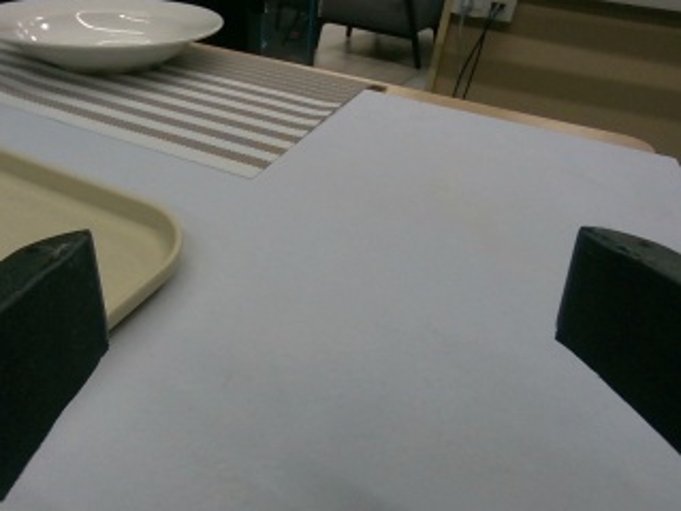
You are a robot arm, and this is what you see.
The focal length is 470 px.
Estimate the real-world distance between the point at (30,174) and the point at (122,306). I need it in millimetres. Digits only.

122

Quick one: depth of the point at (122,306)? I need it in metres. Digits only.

0.160

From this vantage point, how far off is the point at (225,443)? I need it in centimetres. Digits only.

13.7

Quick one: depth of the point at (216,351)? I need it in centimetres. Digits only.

16.5

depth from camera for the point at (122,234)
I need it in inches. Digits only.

8.1

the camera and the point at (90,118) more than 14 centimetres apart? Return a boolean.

True

